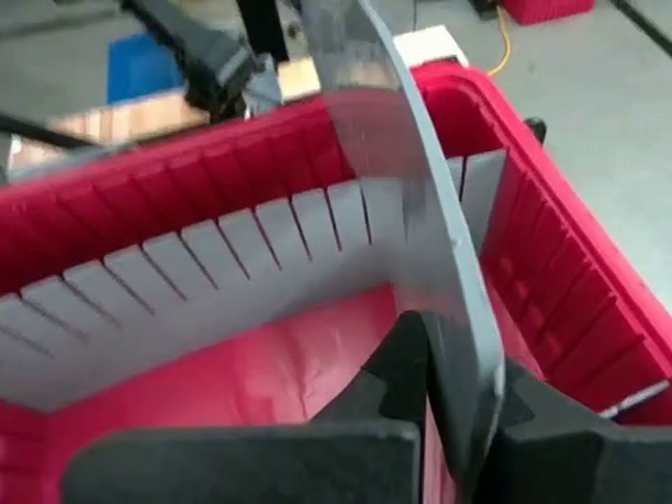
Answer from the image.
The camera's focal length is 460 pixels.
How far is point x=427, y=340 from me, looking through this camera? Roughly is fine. 9cm
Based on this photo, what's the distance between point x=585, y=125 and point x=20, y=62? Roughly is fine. 258cm
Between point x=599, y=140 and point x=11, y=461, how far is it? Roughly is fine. 185cm
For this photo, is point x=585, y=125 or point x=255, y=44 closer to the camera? Point x=255, y=44
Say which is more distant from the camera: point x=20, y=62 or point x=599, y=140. Point x=20, y=62
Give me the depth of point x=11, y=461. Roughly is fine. 43cm
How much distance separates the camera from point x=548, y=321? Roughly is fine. 40cm
